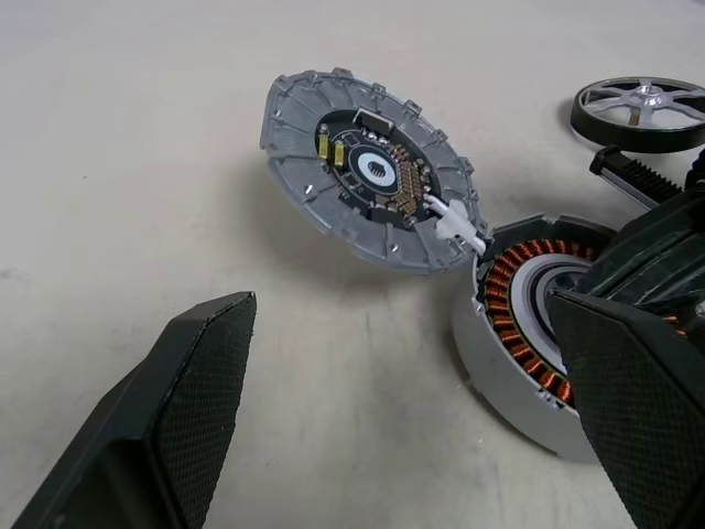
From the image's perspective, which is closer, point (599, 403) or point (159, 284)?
point (599, 403)

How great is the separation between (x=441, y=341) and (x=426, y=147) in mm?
73

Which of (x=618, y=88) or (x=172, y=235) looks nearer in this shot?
(x=172, y=235)

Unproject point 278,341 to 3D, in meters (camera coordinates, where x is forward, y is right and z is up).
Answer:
(0.136, -0.023, -0.023)

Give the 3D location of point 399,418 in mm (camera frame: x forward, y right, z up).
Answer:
(126, 14, -44)

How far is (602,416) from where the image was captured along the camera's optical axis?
0.078 metres

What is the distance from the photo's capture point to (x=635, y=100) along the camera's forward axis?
238 millimetres

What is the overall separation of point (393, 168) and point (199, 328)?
9.8 cm

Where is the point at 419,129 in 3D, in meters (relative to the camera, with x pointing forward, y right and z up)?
(0.167, 0.027, 0.053)

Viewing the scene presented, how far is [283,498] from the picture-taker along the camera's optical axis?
0.106 meters

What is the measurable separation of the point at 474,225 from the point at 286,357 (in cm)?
7.4

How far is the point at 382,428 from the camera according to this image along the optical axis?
12.3 centimetres

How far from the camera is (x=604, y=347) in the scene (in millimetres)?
78

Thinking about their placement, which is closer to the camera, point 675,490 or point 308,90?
point 675,490

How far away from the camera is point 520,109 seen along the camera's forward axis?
0.859ft

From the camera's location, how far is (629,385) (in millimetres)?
71

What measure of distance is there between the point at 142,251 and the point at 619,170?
0.186 metres

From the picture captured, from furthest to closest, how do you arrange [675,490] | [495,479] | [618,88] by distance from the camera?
[618,88] → [495,479] → [675,490]

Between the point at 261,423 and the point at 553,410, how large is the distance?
76 mm

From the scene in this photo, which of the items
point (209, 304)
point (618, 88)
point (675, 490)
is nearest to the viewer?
point (675, 490)

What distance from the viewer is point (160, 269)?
145 millimetres

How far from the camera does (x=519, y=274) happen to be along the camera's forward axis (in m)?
0.141

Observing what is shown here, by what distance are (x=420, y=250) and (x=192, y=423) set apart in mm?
80
